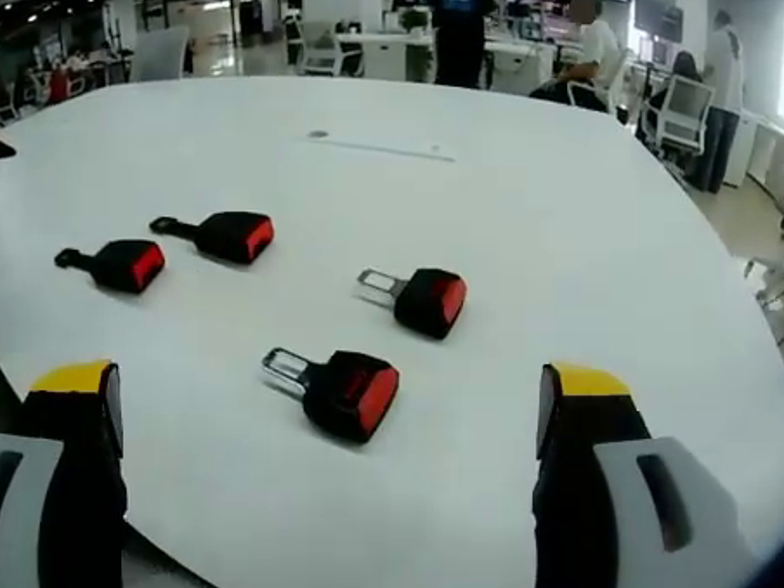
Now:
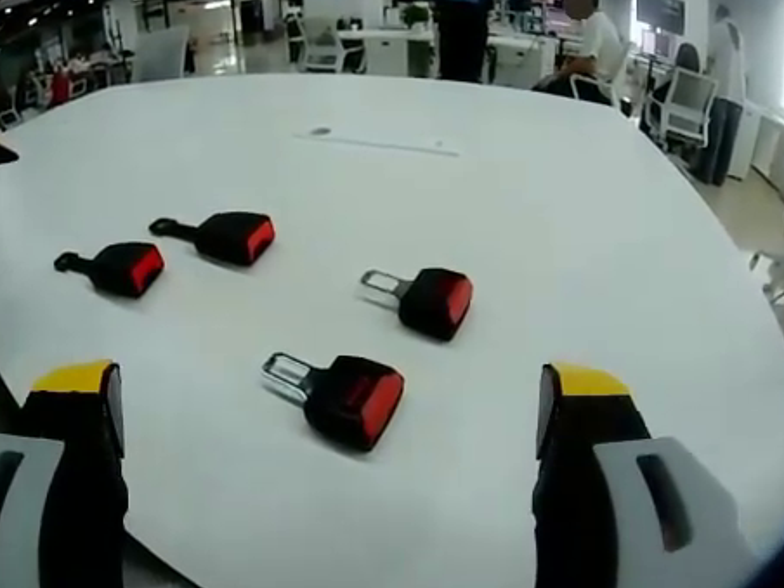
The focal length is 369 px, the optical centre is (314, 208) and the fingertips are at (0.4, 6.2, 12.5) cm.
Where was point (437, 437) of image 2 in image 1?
[433, 432]
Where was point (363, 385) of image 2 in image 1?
[360, 380]
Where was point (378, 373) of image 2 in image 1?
[375, 368]
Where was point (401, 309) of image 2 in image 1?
[397, 308]
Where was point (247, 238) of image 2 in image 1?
[246, 237]
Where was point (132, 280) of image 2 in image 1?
[133, 276]
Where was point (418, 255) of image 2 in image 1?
[414, 255]
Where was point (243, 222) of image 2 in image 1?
[243, 222]
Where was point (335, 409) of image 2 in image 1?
[333, 402]
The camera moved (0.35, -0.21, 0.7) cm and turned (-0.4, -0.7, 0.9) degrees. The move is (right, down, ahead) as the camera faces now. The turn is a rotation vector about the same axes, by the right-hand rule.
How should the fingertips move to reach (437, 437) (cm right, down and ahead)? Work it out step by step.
Same point in image 1: (433, 432)
Lens distortion: too large to triangulate
Estimated depth ≈ 17.7 cm
Right of the camera ≈ 7.3 cm
Down from the camera ≈ 13.5 cm
Offset = (right, down, depth) - fingertips = (7.3, 13.5, 17.7) - (0.4, 6.2, 12.5) = (6.9, 7.3, 5.2) cm
Between the fingers? no
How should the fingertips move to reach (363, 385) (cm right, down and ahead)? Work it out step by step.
Same point in image 1: (360, 380)
Lens distortion: too large to triangulate
Estimated depth ≈ 18.9 cm
Right of the camera ≈ 2.8 cm
Down from the camera ≈ 10.0 cm
Offset = (right, down, depth) - fingertips = (2.8, 10.0, 18.9) - (0.4, 6.2, 12.5) = (2.4, 3.8, 6.4) cm
Between the fingers? no
